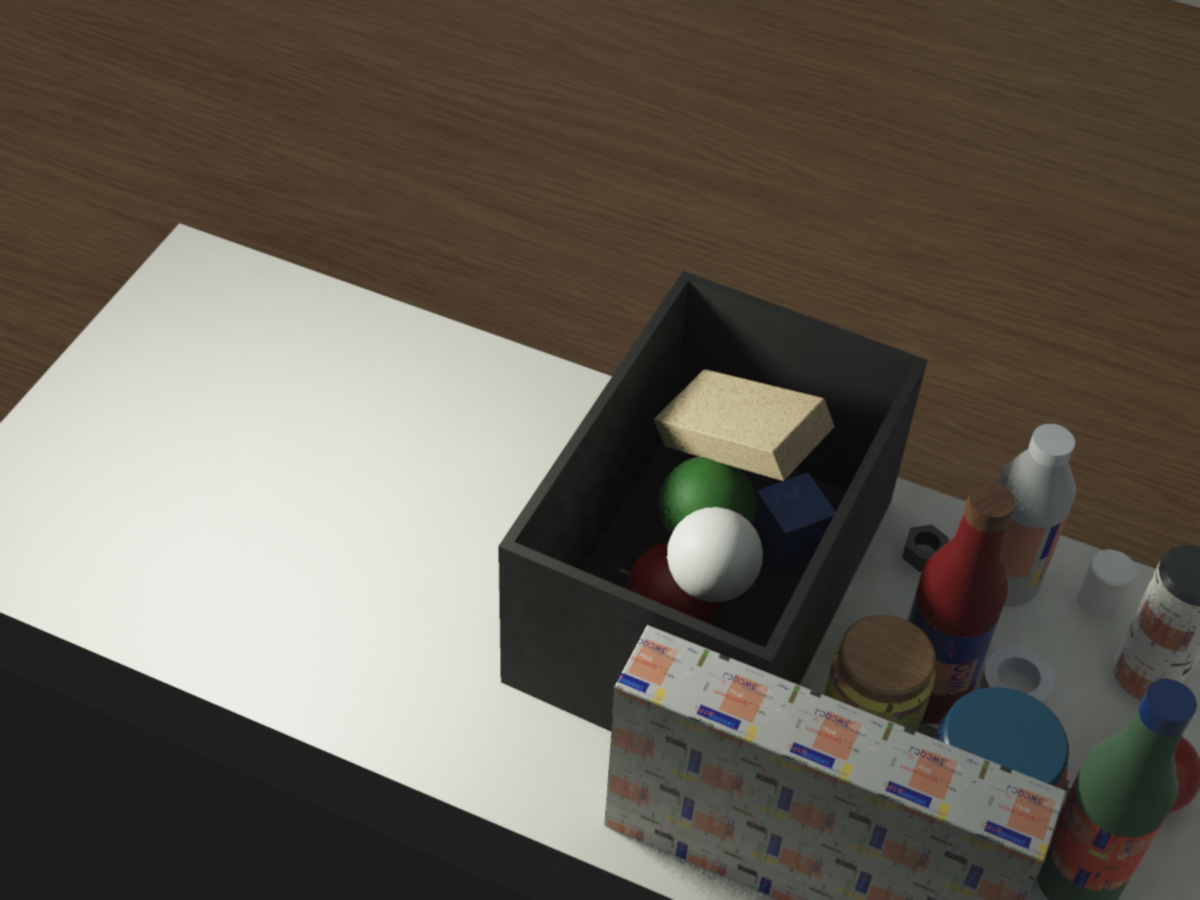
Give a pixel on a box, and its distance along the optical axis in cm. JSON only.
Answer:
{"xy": [811, 788], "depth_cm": 109.6}

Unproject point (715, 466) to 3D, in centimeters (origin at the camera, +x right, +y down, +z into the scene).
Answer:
(8.4, 1.2, 129.0)

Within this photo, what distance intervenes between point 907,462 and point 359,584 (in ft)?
4.899

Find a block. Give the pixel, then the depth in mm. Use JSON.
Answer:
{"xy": [792, 519], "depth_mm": 1370}

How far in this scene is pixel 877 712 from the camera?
46.85 inches

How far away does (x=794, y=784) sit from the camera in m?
1.102

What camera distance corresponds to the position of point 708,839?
1.199 meters

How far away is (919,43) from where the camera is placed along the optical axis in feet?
11.112

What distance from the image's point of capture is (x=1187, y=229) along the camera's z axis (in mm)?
3075

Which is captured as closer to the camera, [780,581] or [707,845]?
[707,845]

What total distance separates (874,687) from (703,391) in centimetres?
27.0

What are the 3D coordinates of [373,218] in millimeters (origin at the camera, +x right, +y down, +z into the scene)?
(-386, -395, 3023)

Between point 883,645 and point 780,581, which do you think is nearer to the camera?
point 883,645

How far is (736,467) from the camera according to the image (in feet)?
4.271

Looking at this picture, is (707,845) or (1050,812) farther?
(707,845)

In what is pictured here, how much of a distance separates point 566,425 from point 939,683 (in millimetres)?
395

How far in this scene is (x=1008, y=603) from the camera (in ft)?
4.529

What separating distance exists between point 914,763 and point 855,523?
240 mm

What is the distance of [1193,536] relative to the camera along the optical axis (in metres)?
2.640
